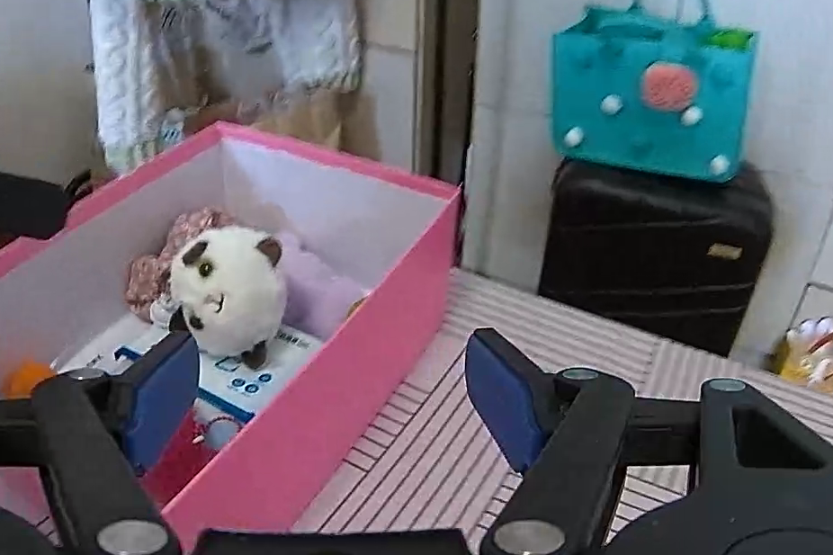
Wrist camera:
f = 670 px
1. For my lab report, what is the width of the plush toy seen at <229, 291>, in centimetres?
7.1cm
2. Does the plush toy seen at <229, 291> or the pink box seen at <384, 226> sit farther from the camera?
the pink box
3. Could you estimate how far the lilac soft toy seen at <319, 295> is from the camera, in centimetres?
45.3cm
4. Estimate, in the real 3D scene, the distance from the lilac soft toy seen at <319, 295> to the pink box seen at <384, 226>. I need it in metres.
0.067m
